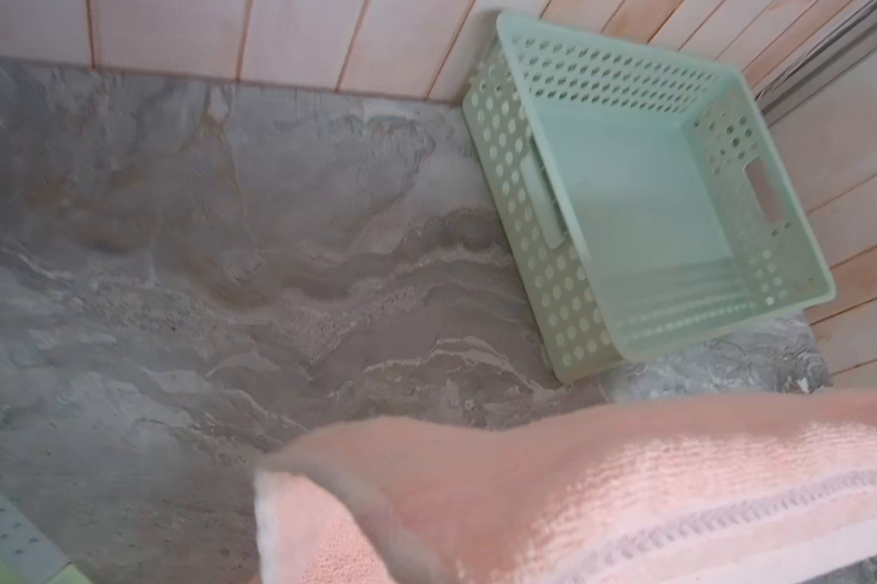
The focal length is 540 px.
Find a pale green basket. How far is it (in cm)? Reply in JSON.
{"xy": [660, 237], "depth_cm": 55.4}
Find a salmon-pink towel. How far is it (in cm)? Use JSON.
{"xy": [607, 522], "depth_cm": 10.6}
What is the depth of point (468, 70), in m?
0.444
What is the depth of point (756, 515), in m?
0.154
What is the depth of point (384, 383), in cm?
34.3
